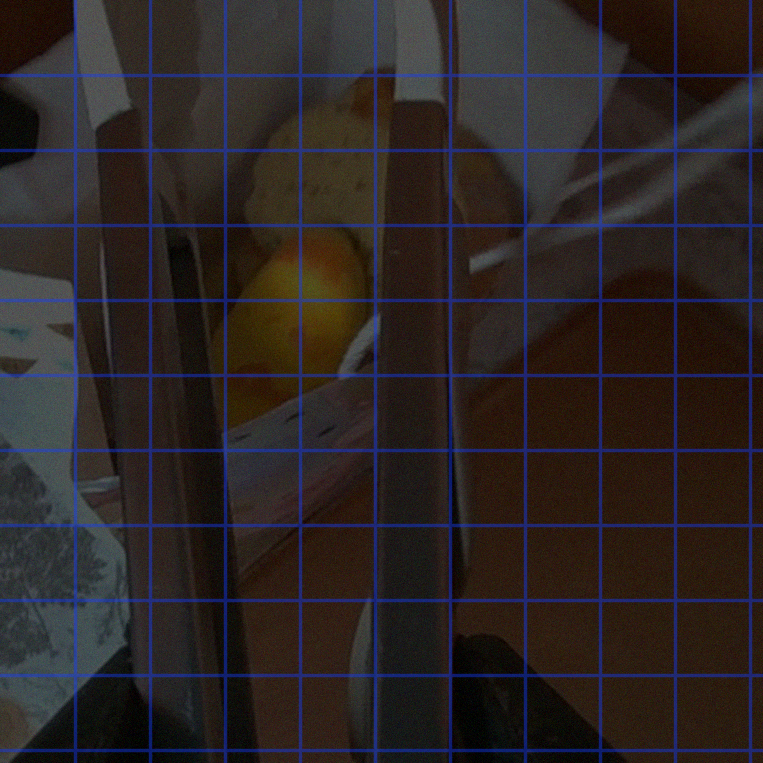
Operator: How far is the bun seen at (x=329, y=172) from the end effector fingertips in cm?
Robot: 26.7
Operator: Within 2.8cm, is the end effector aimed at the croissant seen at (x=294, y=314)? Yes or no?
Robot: No.
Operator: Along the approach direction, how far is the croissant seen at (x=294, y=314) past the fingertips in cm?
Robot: 22.8
